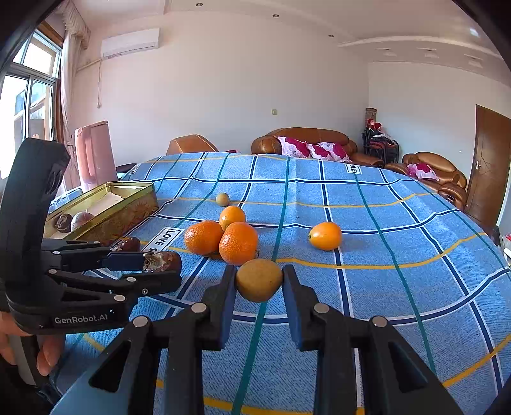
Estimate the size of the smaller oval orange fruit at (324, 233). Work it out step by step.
True span ≈ 3.4 cm
Edges: (324, 222), (326, 250)
Span in the image = √((326 − 324)² + (250 − 222)²) = 28 px
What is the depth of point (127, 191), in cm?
37.4
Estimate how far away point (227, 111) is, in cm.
239.8
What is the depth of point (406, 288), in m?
0.159
